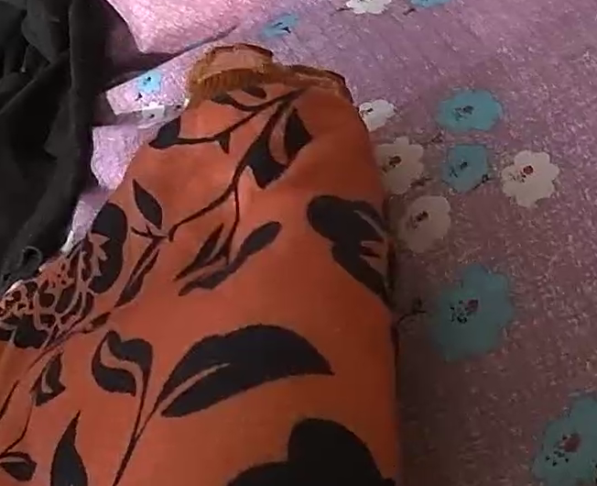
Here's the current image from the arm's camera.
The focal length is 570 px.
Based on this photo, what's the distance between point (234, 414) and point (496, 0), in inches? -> Around 8.1 inches.
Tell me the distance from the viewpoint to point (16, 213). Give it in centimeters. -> Around 35.9 centimeters.
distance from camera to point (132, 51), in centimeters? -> Around 40.2 centimeters.
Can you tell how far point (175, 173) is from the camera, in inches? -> Around 6.5 inches.
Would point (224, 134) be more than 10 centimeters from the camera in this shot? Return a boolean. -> True
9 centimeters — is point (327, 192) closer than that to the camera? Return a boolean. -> False
